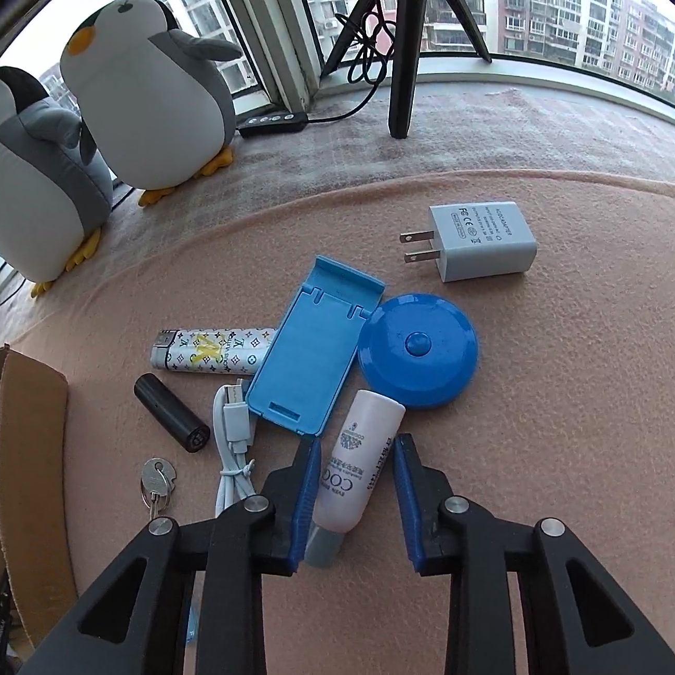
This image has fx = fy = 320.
Depth comparison of the white tube near <373, 420> and the patterned lighter near <193, 350>: the farther is the patterned lighter.
